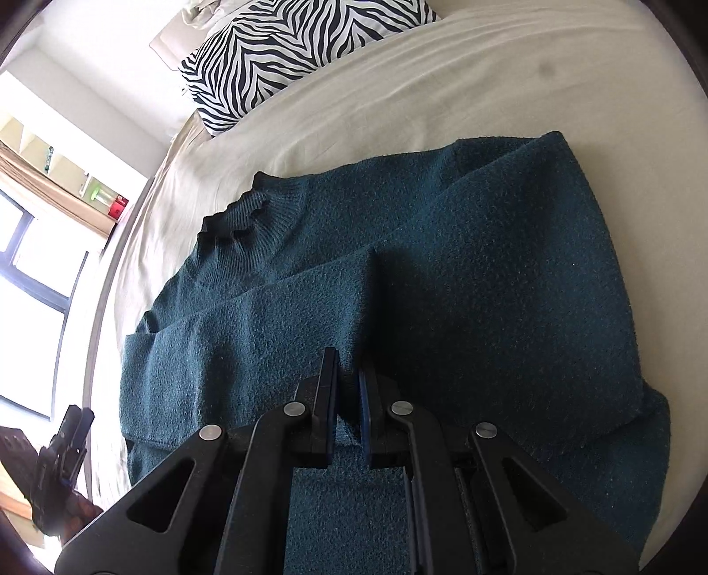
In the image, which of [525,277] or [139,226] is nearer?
[525,277]

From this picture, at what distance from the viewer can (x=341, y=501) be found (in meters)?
0.102

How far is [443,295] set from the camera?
119mm

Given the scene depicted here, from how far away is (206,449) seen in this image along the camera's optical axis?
0.056 m

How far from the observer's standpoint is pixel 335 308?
0.473 ft

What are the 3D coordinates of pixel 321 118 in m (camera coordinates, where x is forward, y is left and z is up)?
(0.269, 0.030, 0.188)

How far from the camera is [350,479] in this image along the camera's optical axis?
10.7 cm

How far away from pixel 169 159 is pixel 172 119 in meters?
1.171

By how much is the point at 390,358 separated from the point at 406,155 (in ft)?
0.440

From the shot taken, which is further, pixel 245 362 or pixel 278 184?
pixel 278 184

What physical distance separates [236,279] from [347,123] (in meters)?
0.179

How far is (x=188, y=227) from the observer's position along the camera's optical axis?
331mm

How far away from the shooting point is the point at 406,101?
0.205 m

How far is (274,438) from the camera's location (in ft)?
0.205

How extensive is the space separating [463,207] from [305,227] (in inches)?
4.35

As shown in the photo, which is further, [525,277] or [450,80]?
[450,80]

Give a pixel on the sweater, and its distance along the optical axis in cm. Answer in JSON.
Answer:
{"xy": [486, 274], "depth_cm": 11.0}

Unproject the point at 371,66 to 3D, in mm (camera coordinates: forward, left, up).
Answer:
(282, -33, 293)
